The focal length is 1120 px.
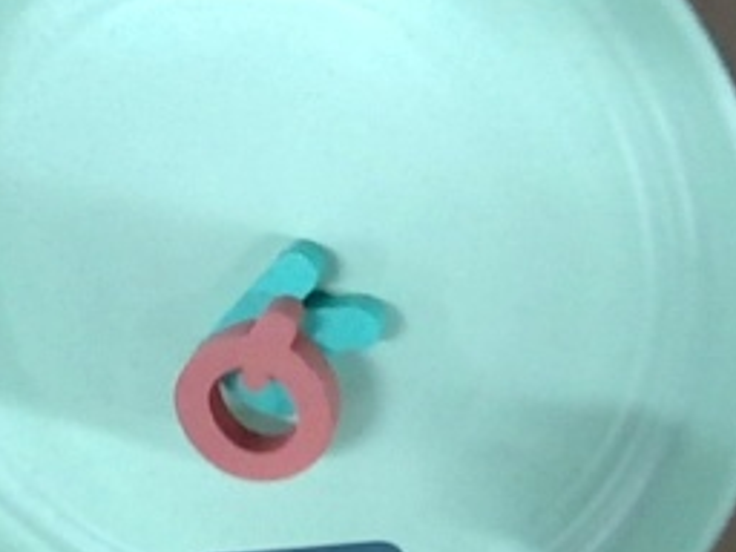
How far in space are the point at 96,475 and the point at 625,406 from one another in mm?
119

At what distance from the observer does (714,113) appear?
0.176 metres

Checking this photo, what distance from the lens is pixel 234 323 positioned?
0.221 metres

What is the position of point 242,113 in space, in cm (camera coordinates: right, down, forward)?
(-2.4, -3.1, 21.5)

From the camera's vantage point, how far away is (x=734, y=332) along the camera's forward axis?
19.1 centimetres

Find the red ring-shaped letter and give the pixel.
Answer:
(260, 406)

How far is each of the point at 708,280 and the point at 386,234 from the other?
2.39 inches

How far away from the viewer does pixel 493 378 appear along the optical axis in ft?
0.730

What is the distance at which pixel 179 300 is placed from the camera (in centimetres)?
23.2

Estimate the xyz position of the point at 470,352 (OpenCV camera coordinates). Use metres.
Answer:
(0.020, 0.015, 0.222)

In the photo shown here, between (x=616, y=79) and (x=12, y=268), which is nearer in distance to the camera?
(x=616, y=79)

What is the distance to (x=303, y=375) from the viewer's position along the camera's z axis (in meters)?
0.216

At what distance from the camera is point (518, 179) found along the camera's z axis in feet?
0.680

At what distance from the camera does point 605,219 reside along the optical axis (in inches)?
8.05

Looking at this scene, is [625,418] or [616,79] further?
[625,418]

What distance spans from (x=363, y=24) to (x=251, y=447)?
0.286ft

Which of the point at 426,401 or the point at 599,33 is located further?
the point at 426,401
